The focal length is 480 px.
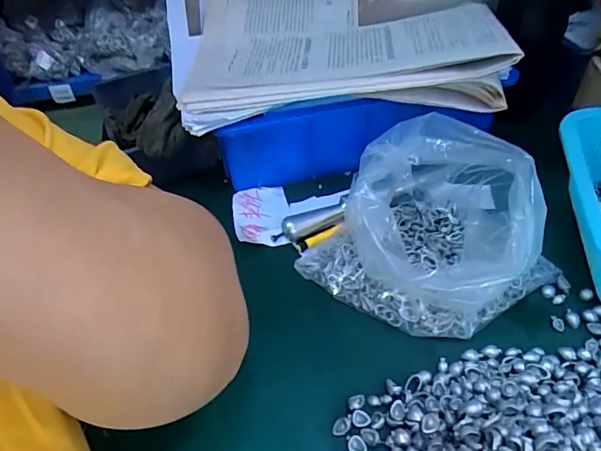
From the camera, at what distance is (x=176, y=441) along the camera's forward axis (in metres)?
0.297

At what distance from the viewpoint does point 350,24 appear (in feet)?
1.677

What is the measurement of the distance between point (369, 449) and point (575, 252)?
238mm

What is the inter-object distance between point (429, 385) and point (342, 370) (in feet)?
0.195

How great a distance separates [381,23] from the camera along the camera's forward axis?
0.469 m

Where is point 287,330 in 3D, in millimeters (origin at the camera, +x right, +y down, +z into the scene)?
(-10, 79, 365)

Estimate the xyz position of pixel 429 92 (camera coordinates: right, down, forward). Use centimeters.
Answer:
(10.7, -11.1, 39.8)

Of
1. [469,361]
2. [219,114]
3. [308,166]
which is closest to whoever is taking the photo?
[469,361]

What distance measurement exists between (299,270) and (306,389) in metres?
0.103

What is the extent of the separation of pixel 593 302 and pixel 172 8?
0.534 meters

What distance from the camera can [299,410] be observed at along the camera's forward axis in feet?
1.056

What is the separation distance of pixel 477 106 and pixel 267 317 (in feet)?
0.815

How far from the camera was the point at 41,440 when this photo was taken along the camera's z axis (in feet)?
0.631

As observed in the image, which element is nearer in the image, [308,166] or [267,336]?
[267,336]

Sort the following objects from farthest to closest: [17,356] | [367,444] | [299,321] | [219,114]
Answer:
[219,114] > [299,321] > [367,444] > [17,356]

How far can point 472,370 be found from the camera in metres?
0.328

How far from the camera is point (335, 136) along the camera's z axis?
458 mm

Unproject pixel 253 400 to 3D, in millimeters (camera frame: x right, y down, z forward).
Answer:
(-32, 119, 326)

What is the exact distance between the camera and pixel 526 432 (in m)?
0.273

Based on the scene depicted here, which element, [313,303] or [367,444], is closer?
[367,444]

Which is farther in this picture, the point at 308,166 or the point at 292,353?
the point at 308,166

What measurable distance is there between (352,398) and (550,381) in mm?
132

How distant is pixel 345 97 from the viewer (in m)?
0.409
